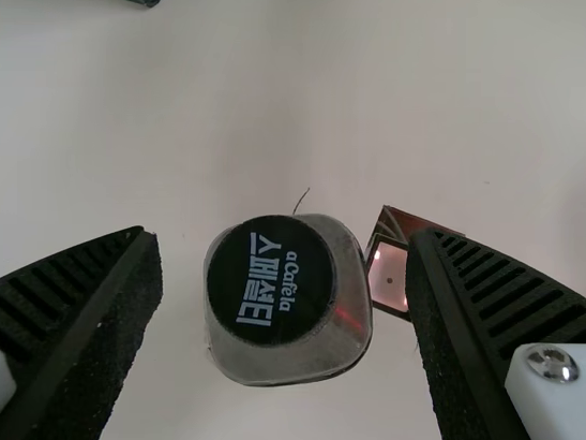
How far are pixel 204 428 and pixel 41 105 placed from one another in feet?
0.893

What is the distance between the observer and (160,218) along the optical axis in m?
0.305

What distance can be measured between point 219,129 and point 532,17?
274mm

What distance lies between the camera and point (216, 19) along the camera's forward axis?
1.134 ft

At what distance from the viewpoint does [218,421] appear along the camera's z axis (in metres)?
0.269

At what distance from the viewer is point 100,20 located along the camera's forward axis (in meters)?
0.352

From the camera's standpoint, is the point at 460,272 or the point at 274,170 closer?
the point at 460,272

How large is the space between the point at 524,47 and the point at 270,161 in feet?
0.740

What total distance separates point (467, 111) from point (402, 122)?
52 mm

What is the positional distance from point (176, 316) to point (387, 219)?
15.9cm

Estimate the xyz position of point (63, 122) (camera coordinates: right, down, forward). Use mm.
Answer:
(-179, -76, 330)

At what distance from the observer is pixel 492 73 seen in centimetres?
31.8

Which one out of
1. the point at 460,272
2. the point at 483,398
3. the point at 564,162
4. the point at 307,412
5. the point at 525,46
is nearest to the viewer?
the point at 483,398

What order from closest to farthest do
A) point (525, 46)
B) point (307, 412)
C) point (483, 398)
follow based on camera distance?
point (483, 398) → point (307, 412) → point (525, 46)

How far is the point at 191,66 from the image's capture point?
336 mm

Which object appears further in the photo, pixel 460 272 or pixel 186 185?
pixel 186 185

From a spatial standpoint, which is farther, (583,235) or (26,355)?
(583,235)

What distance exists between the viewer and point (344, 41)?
33.3 cm

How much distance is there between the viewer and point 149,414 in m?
0.273

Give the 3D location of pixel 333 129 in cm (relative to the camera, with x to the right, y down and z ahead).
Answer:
(3.1, -6.9, 31.4)

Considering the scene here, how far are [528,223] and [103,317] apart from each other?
286 mm

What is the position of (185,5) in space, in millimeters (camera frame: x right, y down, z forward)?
(-92, -183, 351)

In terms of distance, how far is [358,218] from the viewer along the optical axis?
296 mm
